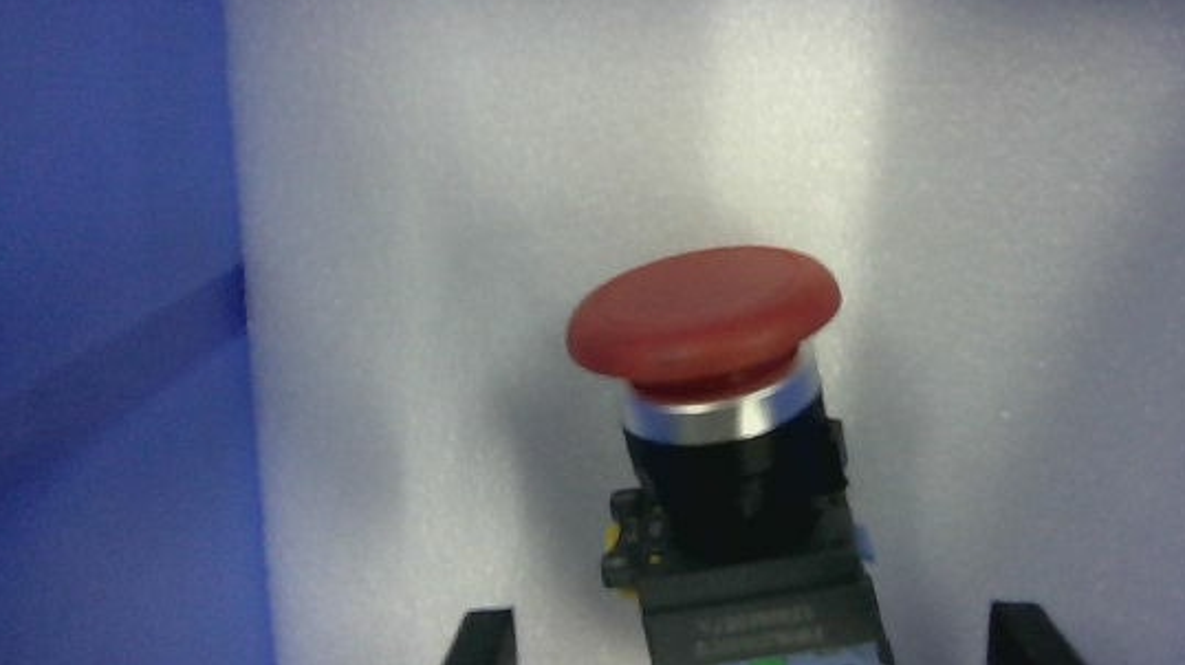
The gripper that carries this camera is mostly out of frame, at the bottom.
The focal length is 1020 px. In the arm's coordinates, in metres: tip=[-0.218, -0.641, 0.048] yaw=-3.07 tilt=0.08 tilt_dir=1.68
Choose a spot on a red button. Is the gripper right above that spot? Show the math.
Red button: pixel (705, 324)
Where the gripper would land: (749, 650)
Error right in the picture ≈ -0.007 m
Error up in the picture ≈ 0.056 m
Picture right, in the arm's axes = (cos(yaw), sin(yaw)) = (cos(-3.07), sin(-3.07)) = (-0.997, -0.072)
Picture up, in the arm's axes = (-sin(yaw), cos(yaw)) = (0.072, -0.997)
Move = error right × picture right + error up × picture up = -0.007 × (-0.997, -0.072) + 0.056 × (0.072, -0.997) = (0.011, -0.055) m
Target = tip + move = (-0.218, -0.641) + (0.011, -0.055) = (-0.207, -0.696) m
Length of the move = √(0.011² + (-0.055)²) = 0.056 m
Lined up (within 0.02 m)? 0.056 ≥ 0.02, so no
